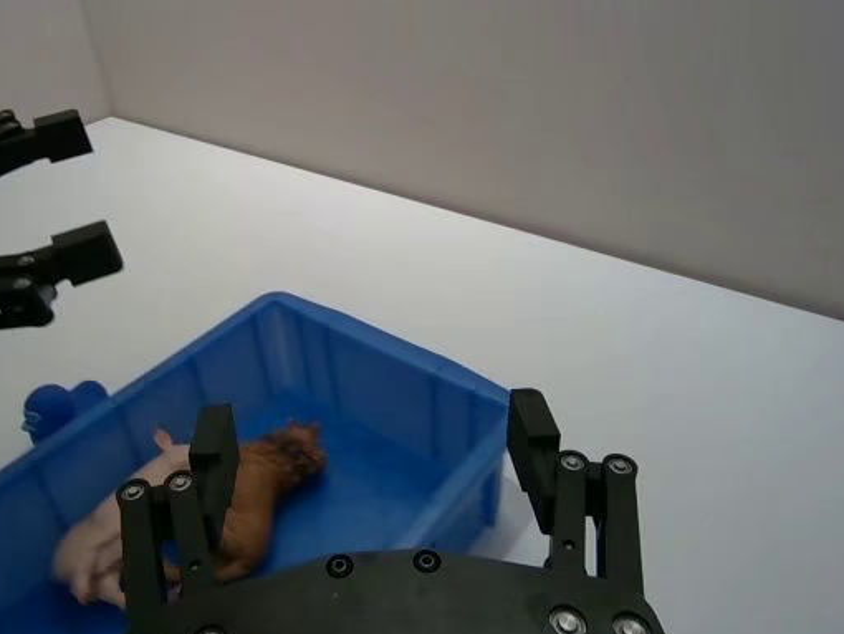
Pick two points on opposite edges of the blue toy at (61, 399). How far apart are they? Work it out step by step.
True span ~ 4.7 cm
Edge pixels: (22, 425), (90, 380)
Span in the image = sqrt((90 - 22)**2 + (425 - 380)**2) = 82 px
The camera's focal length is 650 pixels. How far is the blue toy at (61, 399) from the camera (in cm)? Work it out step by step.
Depth = focal length * true span / span in the image = 650 * 4.7 / 82 = 37.3 cm
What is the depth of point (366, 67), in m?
0.611
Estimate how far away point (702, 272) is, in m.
0.495
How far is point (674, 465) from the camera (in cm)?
35.4
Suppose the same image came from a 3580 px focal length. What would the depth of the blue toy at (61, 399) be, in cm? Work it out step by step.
Depth = focal length * true span / span in the image = 3580 * 4.7 / 82 = 205.2 cm
